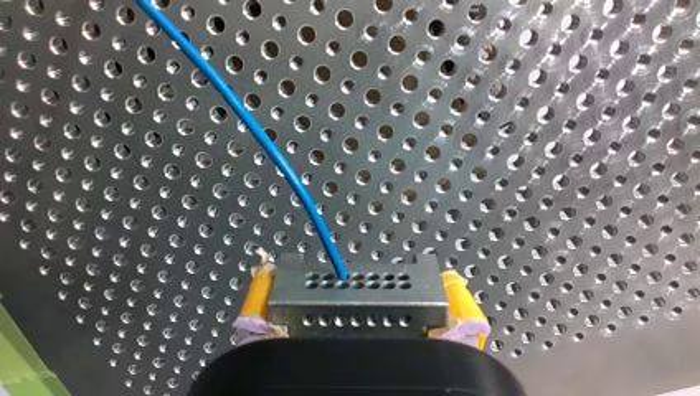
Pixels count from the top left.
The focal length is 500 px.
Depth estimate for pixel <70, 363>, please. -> 347 mm.
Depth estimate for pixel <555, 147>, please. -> 271 mm.
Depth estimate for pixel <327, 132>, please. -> 272 mm.
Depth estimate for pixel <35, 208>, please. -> 296 mm.
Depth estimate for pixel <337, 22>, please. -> 243 mm.
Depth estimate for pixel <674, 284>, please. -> 302 mm.
